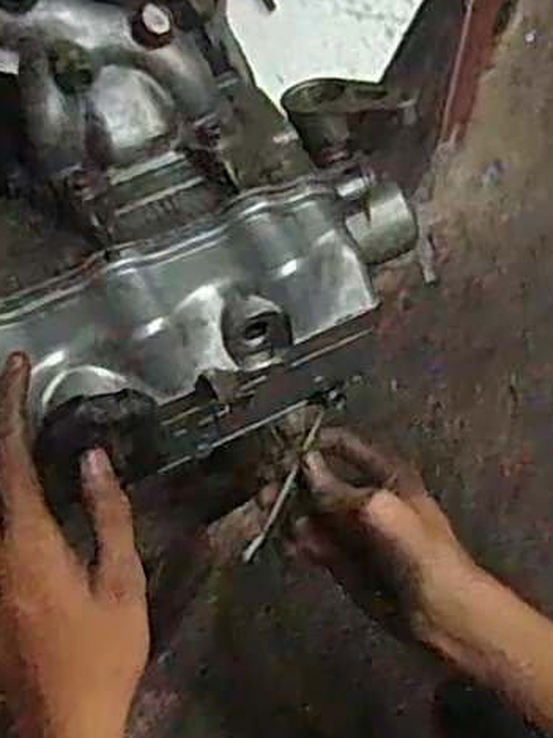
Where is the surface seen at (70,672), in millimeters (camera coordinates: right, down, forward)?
(-87, 128, 399)

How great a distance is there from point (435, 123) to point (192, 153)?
3.246 ft

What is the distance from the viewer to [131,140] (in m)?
0.46

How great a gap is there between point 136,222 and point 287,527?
0.18 m

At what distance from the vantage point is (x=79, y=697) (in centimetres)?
39.7

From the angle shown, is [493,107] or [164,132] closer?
[164,132]

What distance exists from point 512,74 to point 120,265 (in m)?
1.32

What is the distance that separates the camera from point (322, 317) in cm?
46.5

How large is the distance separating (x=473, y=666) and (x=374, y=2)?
0.59m

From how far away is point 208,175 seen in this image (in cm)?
47.4

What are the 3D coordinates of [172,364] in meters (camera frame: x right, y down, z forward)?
(-0.049, -0.002, 0.447)

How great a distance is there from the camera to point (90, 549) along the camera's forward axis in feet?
1.36

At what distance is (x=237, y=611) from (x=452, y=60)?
0.90 m

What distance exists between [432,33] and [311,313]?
80.3 centimetres

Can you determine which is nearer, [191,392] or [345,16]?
[191,392]

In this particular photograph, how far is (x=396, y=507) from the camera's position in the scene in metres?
0.48

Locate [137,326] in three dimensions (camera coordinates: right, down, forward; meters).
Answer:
(-0.064, -0.020, 0.441)

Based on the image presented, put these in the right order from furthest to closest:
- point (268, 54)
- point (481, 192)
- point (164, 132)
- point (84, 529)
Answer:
point (481, 192), point (268, 54), point (164, 132), point (84, 529)

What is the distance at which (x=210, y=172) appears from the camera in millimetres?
474

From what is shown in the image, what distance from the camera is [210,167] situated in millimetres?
473

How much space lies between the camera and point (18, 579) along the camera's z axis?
40.6 cm

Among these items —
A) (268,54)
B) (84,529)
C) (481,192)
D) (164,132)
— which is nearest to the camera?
(84,529)
